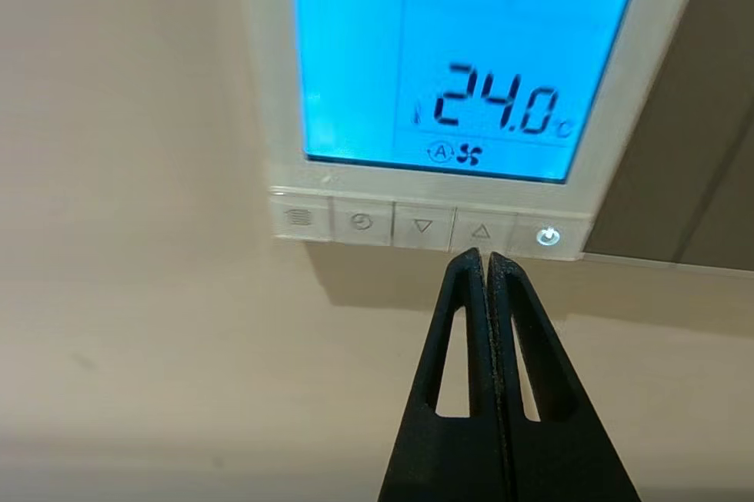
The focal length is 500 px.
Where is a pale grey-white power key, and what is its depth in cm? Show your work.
Pixel: (424, 224)
Opposite edges: (394, 225), (452, 229)
Apparent span = sqrt((452 - 394)**2 + (229 - 225)**2) = 58 px
Physical span ~ 1.6 cm
Depth = focal length * physical span / apparent span = 500 * 1.6 / 58 = 13.8 cm
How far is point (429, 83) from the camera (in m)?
0.11
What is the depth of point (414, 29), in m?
0.10
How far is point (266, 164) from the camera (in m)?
0.12
